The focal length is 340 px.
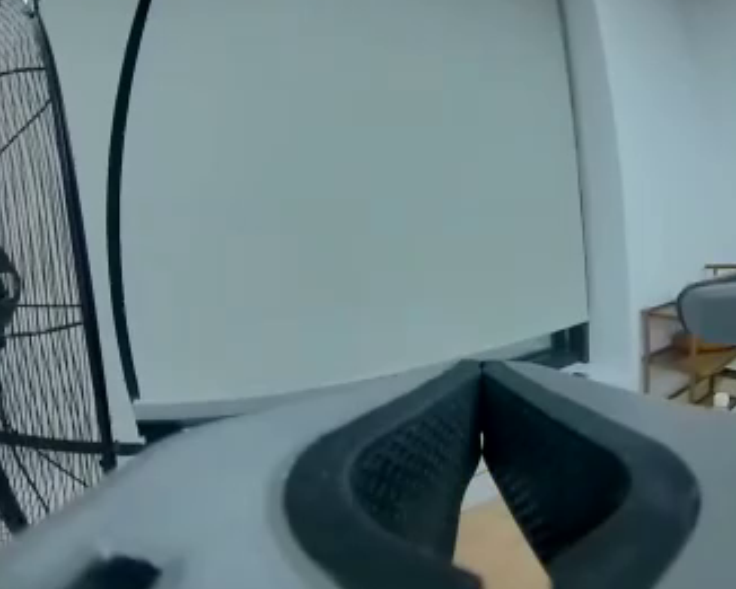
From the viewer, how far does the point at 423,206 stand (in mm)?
1115

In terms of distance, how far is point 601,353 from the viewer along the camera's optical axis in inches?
52.44

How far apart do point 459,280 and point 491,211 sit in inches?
11.30

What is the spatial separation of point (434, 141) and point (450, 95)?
0.19m

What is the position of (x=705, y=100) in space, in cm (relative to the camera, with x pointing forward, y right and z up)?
(109.8, 190.5, 103.5)

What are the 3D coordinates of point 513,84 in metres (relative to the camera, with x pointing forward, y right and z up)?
(1.095, 0.550, 0.833)

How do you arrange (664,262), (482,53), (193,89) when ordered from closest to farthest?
1. (193,89)
2. (482,53)
3. (664,262)

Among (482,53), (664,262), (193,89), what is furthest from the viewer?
(664,262)

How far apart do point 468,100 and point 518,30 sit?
18.46 inches

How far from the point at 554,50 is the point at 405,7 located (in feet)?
2.41

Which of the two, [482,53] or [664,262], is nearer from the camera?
[482,53]

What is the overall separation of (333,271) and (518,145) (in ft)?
2.77

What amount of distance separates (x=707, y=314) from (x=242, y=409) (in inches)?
58.64

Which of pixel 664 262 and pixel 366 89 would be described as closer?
pixel 366 89

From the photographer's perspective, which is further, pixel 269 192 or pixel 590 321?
pixel 590 321

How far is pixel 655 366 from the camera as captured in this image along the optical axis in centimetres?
117.2

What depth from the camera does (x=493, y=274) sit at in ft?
3.96

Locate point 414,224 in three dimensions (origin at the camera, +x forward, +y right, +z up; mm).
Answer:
(1119, 148, 229)

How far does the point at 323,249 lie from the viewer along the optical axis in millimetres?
1078

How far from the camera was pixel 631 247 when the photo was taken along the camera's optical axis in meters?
1.09

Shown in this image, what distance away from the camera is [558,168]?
1198 mm

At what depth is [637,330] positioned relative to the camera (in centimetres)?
116.2

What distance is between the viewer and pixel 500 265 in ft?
3.97
